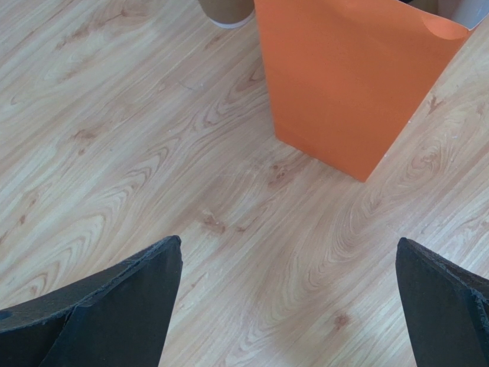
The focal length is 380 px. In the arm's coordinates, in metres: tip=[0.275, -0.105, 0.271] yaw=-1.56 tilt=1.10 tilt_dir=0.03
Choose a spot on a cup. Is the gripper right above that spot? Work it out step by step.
Cup: at (233, 15)
Where the gripper would land: (298, 274)
Gap right in the picture ≈ -0.074 m
Gap up in the picture ≈ 0.287 m
Picture right, in the arm's axes = (cos(yaw), sin(yaw)) = (cos(-1.56), sin(-1.56)) = (0.011, -1.000)
Picture up, in the arm's axes = (-sin(yaw), cos(yaw)) = (1.000, 0.011)
Move = gap right · picture right + gap up · picture up = -0.074 · (0.011, -1.000) + 0.287 · (1.000, 0.011) = (0.286, 0.077) m
Target = tip + move = (0.275, -0.105) + (0.286, 0.077) = (0.561, -0.028) m
Distance to move = √(0.286² + 0.077²) = 0.296 m
Lined up (within 0.02 m)? 0.296 ≥ 0.02, so no
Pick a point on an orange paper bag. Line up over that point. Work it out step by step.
Orange paper bag: at (359, 51)
Where the gripper would land: (298, 274)
Gap right in the picture ≈ 0.036 m
Gap up in the picture ≈ 0.110 m
Picture right, in the arm's axes = (cos(yaw), sin(yaw)) = (cos(-1.56), sin(-1.56)) = (0.011, -1.000)
Picture up, in the arm's axes = (-sin(yaw), cos(yaw)) = (1.000, 0.011)
Move = gap right · picture right + gap up · picture up = 0.036 · (0.011, -1.000) + 0.110 · (1.000, 0.011) = (0.110, -0.035) m
Target = tip + move = (0.275, -0.105) + (0.110, -0.035) = (0.385, -0.140) m
Distance to move = √(0.110² + (-0.035)²) = 0.115 m
Lined up before moving (within 0.02 m)? 0.115 ≥ 0.02, so no
